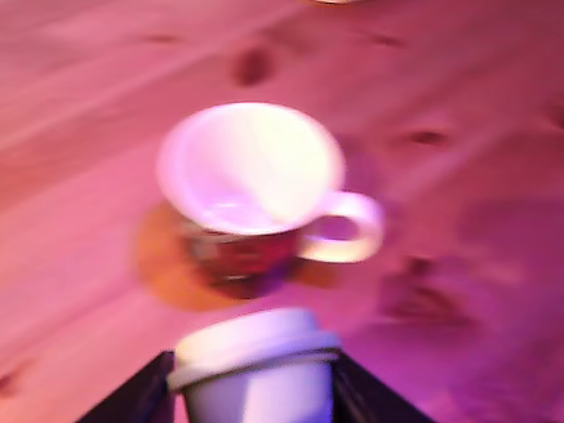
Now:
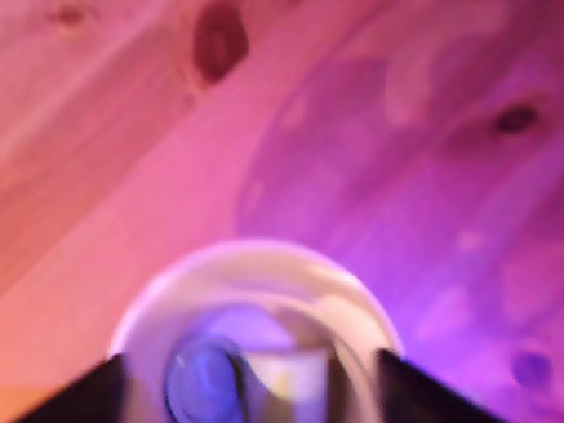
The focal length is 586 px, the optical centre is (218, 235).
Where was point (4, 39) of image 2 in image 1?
[119, 43]
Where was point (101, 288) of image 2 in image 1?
[150, 177]
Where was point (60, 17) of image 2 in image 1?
[154, 38]
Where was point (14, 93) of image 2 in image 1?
[119, 70]
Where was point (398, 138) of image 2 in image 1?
[354, 133]
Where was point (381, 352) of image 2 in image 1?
on the gripper
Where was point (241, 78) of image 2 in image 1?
[263, 87]
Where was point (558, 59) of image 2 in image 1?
[459, 112]
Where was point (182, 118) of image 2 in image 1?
[221, 100]
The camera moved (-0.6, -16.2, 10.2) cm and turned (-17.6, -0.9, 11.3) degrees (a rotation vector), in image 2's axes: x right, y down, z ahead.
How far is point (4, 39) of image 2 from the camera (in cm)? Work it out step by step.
Same point in image 1: (119, 43)
Lens distortion: small
Without the rotation = (119, 43) rotated by (17.6, 0.9, -11.3) degrees = (52, -156)
Shift in y = -156 - 39 = -195 px
Pixels from centre = -156 - 235 = -391 px
Depth = (focal length × move down - pixels from centre × move ahead) / shift = (586 × (-16.2) - (-391) × 10.2) / (-195) = (-9493.2 - (-3988.2)) / (-195) = -5505 / (-195) = 28.2 cm
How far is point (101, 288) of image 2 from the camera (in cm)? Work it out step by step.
Same point in image 1: (150, 177)
Lens distortion: small
Without the rotation = (150, 177) rotated by (17.6, 0.9, -11.3) degrees = (125, 0)
Shift in y = 0 - 288 = -288 px
Pixels from centre = 0 - 235 = -235 px
Depth = (focal length × move down - pixels from centre × move ahead) / shift = (586 × (-16.2) - (-235) × 10.2) / (-288) = (-9493.2 - (-2397)) / (-288) = -7096.2 / (-288) = 24.6 cm
